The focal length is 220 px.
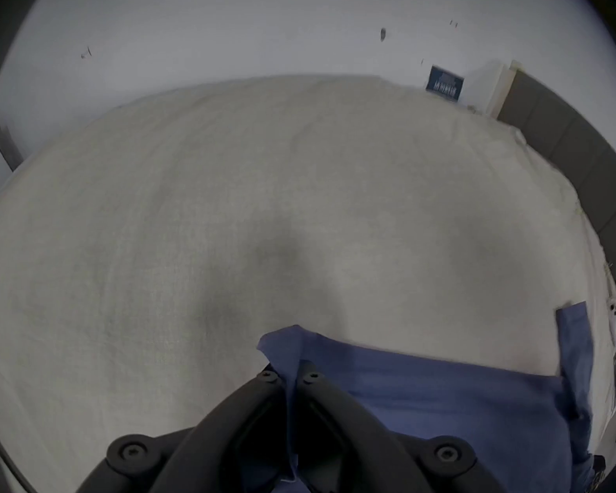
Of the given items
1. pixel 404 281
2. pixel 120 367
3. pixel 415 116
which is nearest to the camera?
pixel 120 367

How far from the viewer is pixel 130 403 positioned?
0.294 feet

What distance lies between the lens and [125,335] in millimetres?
115

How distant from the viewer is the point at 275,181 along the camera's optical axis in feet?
0.693

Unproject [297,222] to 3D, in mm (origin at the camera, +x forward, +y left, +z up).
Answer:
(184, 9, 20)

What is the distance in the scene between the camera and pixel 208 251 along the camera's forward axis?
16.0 centimetres

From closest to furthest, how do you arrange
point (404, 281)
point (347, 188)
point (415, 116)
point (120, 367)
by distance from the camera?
point (120, 367) → point (404, 281) → point (347, 188) → point (415, 116)

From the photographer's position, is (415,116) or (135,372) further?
(415,116)

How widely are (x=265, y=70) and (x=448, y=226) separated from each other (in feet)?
2.312

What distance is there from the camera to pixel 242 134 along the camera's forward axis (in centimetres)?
26.3

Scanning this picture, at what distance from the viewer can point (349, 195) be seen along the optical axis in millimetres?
210

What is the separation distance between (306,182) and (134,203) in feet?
0.591

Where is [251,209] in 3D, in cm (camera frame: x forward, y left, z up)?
(18.8, 4.9, 3.3)

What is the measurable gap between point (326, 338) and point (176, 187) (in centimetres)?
20.1

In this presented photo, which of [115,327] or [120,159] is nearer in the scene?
[115,327]

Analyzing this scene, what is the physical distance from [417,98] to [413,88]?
0.231m

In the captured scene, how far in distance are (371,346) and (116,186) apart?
0.316m

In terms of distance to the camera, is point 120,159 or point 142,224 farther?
point 120,159

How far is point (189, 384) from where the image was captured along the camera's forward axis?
10.7 cm

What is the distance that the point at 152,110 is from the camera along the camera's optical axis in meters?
0.349

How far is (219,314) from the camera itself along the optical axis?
13.5 centimetres

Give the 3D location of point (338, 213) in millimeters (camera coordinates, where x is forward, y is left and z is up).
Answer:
(196, -28, 29)

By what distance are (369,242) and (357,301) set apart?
0.179 feet
